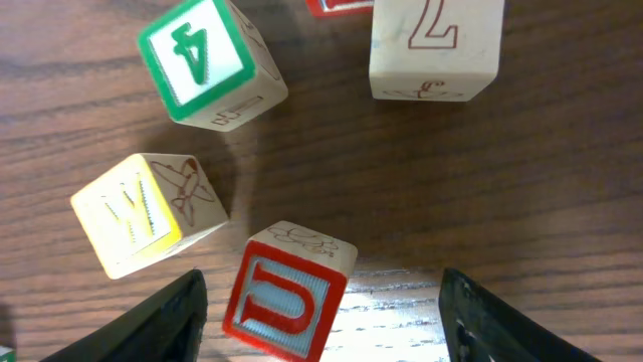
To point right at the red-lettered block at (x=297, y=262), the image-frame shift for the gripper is up.
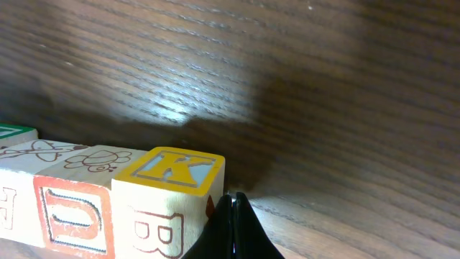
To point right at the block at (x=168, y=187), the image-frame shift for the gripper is up.
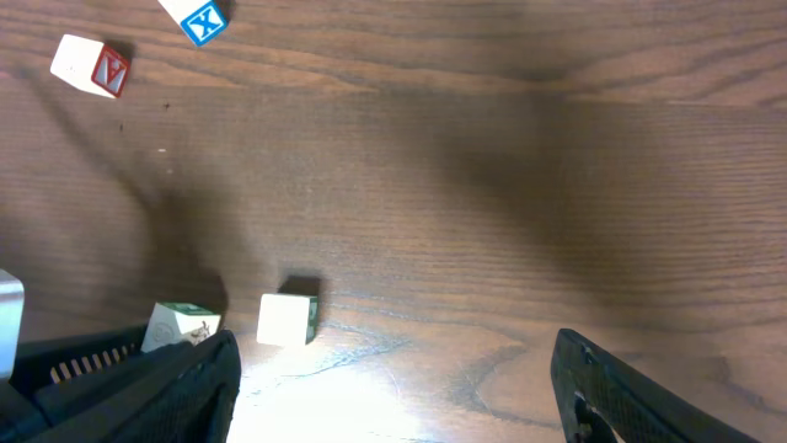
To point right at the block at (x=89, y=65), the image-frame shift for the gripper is up.
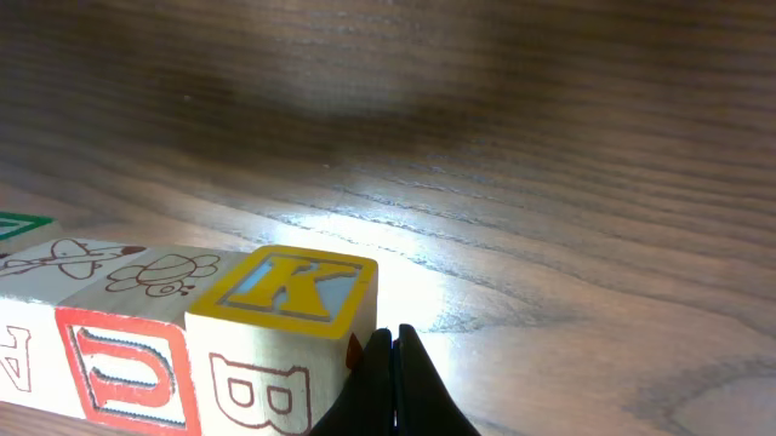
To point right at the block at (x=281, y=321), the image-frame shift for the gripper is up.
